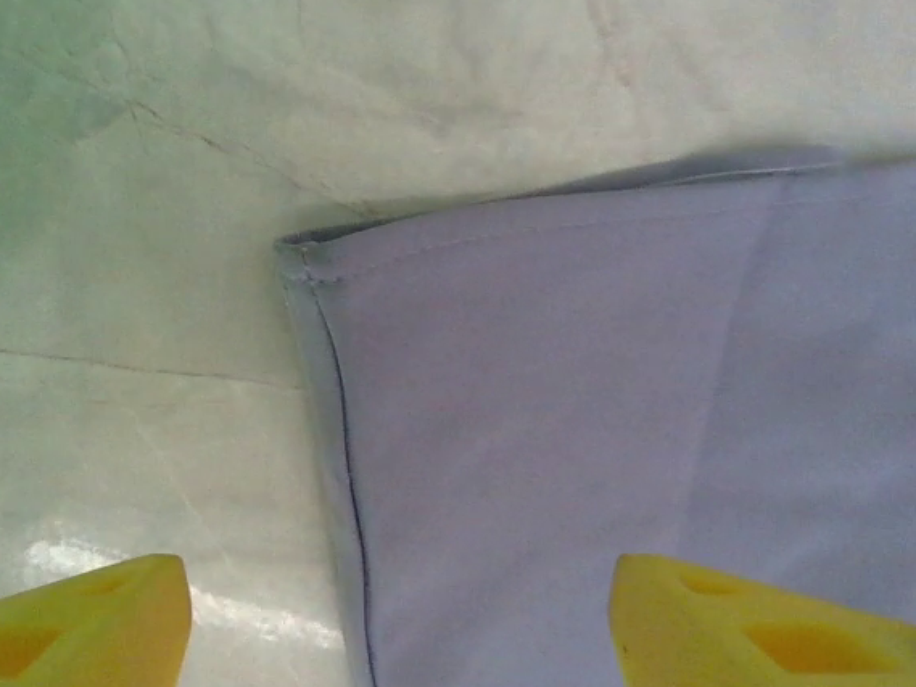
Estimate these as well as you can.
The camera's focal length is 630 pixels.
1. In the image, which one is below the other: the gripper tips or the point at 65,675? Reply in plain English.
In the image, the point at 65,675 is below the gripper tips.
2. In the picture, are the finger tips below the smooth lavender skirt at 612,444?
Yes.
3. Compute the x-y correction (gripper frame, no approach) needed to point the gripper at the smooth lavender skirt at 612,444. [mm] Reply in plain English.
The gripper should go 59 mm right and 26 mm down.
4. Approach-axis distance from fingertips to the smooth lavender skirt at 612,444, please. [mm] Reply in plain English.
75 mm ahead.
